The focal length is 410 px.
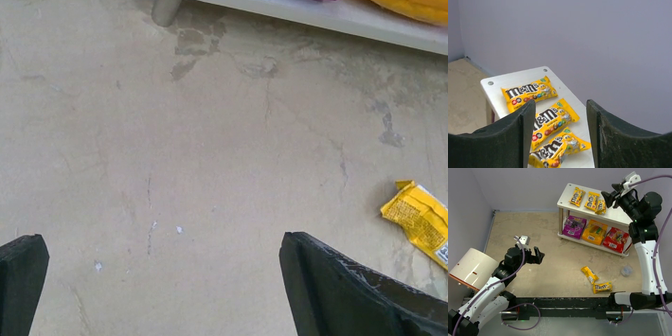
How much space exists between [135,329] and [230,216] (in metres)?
0.12

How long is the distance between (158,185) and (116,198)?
1.45 inches

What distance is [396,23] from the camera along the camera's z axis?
0.43 metres

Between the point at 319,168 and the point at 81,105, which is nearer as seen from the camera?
the point at 81,105

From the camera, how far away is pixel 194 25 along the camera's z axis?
0.41 m

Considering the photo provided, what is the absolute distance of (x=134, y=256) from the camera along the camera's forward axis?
308 millimetres

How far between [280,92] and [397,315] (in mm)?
362

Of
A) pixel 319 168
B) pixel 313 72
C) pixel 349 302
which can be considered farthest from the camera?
pixel 313 72

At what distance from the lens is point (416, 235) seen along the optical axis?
419 mm

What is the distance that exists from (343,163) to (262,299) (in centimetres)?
16.7

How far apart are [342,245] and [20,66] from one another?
32.5 cm

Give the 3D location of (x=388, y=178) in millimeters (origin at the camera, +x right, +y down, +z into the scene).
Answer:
(171, 11, 444)

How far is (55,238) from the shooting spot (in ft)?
0.94

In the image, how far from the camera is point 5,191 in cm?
28.4

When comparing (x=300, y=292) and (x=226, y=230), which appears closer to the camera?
(x=300, y=292)

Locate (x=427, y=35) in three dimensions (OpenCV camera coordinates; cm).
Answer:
(20.8, -13.7, 44.1)

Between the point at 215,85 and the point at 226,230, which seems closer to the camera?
the point at 226,230

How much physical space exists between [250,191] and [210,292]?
0.10 metres

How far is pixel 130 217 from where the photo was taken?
31.7 centimetres

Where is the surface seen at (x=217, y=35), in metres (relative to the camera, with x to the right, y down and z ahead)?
(-0.008, -0.134, 0.414)

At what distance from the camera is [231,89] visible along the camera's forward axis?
0.40m

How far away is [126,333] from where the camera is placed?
0.29 meters

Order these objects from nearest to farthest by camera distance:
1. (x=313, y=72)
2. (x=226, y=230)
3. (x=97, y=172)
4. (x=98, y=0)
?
1. (x=97, y=172)
2. (x=226, y=230)
3. (x=98, y=0)
4. (x=313, y=72)
